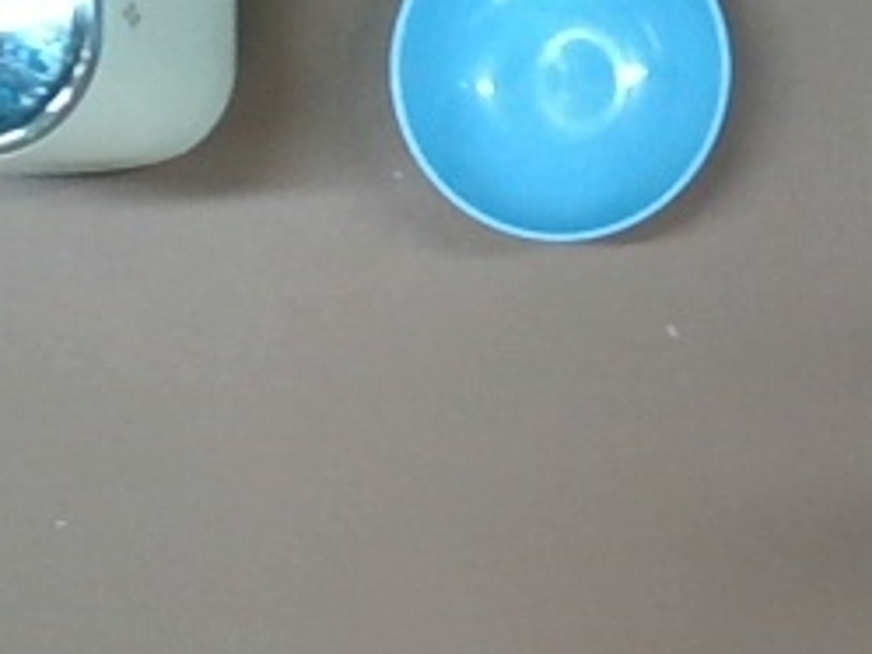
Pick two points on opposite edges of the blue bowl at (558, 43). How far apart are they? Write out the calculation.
Physical size ≈ 13.7 cm
Opposite edges: (393, 68), (730, 68)
Size in the image = 730 − 393 = 337 px
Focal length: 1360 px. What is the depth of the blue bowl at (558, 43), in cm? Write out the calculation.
Distance from the camera = focal length × physical size ÷ size in the image = 1360 × 13.7 ÷ 337 = 55.3 cm
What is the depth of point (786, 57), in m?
0.59
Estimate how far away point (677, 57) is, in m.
0.57
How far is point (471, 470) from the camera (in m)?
0.63
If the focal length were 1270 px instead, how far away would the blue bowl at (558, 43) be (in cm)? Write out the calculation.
Distance from the camera = focal length × physical size ÷ size in the image = 1270 × 13.7 ÷ 337 = 51.6 cm
